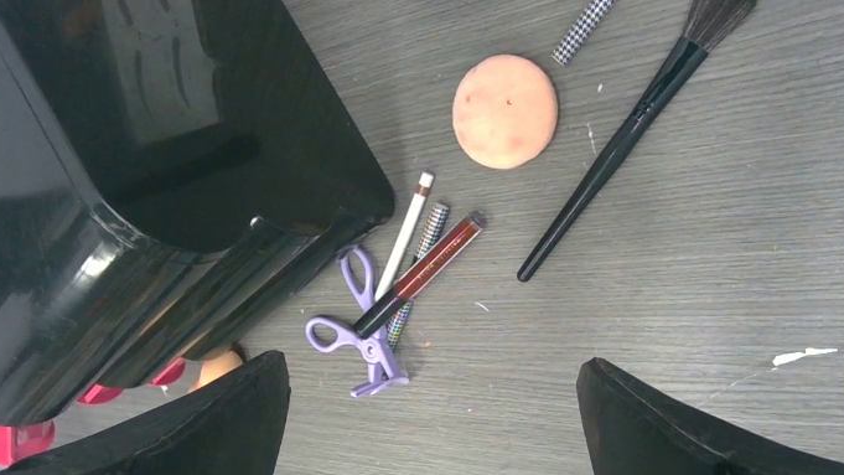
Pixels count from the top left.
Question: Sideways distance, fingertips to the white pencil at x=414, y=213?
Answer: Just about 0.5 inches left.

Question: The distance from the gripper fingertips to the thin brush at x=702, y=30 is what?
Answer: The fingertips are 8.1 inches from the thin brush at x=702, y=30.

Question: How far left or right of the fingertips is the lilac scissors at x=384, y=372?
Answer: 1.4 inches left.

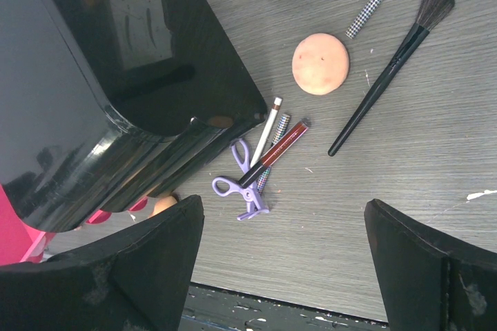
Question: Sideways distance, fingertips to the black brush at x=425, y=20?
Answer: Just about 4.7 inches right.

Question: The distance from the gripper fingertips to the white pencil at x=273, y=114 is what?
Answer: The fingertips are 8.0 inches from the white pencil at x=273, y=114.

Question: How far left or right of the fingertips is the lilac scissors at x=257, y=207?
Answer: 1.4 inches left.

